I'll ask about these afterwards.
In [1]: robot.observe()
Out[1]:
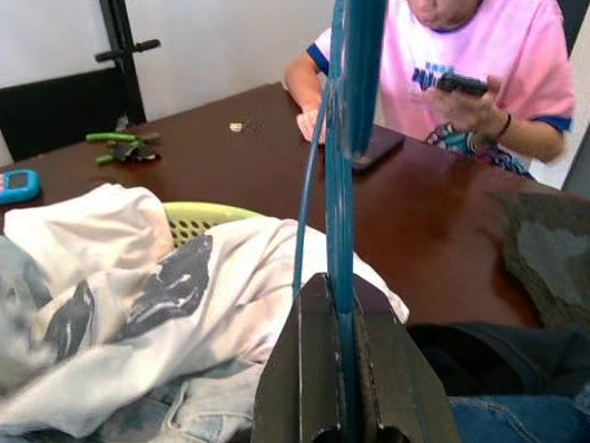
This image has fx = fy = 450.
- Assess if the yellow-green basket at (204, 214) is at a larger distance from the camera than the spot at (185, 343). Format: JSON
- {"result": true}
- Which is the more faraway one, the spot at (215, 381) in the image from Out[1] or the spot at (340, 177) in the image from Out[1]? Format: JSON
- {"result": "spot at (215, 381) in the image from Out[1]"}
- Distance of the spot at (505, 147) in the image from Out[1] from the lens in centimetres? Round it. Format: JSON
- {"result_cm": 82}
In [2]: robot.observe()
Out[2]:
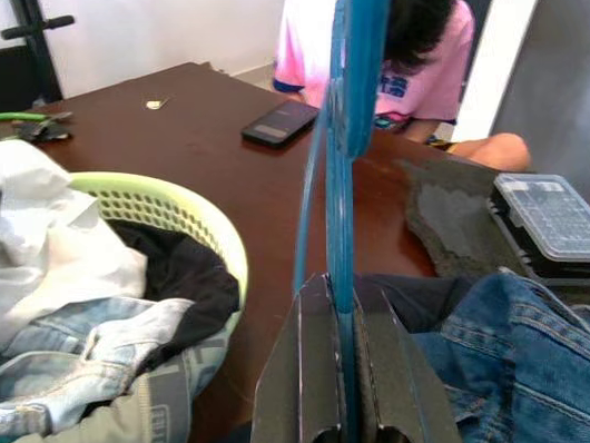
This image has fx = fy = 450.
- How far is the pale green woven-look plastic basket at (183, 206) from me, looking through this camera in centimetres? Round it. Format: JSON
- {"result_cm": 44}
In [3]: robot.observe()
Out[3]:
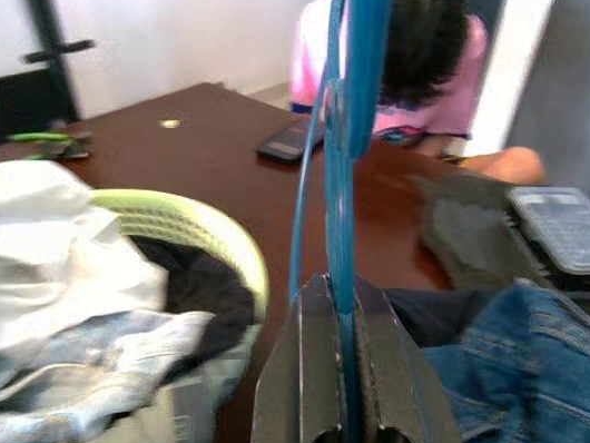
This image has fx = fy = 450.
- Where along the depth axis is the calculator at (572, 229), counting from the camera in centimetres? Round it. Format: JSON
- {"result_cm": 50}
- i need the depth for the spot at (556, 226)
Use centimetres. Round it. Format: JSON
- {"result_cm": 51}
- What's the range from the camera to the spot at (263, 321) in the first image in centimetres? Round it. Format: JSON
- {"result_cm": 35}
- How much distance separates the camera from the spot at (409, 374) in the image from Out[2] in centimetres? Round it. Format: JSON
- {"result_cm": 7}
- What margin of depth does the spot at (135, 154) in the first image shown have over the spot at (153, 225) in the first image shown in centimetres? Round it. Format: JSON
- {"result_cm": 28}
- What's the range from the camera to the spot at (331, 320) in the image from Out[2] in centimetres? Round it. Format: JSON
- {"result_cm": 9}
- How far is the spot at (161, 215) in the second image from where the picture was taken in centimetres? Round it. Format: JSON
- {"result_cm": 46}
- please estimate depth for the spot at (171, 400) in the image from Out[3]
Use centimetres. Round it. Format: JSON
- {"result_cm": 27}
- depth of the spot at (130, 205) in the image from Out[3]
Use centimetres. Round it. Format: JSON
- {"result_cm": 48}
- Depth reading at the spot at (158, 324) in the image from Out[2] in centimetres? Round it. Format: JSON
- {"result_cm": 32}
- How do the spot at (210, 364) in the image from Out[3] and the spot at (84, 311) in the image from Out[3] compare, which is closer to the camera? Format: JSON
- {"result": "spot at (210, 364) in the image from Out[3]"}
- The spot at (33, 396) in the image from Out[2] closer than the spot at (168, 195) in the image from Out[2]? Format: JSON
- {"result": true}
